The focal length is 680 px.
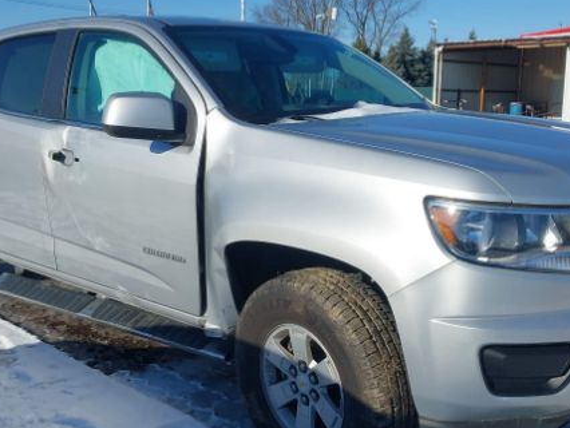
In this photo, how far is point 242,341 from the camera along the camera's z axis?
2.78 metres

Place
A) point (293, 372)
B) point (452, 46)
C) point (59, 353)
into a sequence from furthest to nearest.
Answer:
1. point (452, 46)
2. point (59, 353)
3. point (293, 372)

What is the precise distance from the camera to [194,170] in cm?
293

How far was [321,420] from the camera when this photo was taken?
8.53 feet

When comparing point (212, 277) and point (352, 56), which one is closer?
point (212, 277)

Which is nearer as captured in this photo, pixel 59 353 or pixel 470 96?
pixel 59 353

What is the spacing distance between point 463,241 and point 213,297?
4.12ft

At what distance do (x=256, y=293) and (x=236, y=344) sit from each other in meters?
0.26

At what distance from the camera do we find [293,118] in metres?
3.03

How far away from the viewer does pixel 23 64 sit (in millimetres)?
4273

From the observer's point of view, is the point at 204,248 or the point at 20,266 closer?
the point at 204,248

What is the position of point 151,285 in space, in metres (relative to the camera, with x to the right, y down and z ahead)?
(-0.63, 0.34, 3.26)

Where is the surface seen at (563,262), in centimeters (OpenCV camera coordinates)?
(90, 16, 215)

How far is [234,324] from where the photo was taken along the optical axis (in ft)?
9.84

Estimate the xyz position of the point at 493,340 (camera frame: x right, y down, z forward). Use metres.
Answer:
(0.65, 0.40, 2.09)

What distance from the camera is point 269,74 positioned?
3440mm

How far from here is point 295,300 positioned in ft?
8.25

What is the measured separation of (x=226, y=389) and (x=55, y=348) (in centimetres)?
120

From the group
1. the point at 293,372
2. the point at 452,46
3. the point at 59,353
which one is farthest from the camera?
the point at 452,46

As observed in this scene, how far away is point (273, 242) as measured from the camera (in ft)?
8.56

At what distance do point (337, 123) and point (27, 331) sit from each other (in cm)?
264

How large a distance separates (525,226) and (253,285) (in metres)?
1.31

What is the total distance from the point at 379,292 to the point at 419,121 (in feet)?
3.09
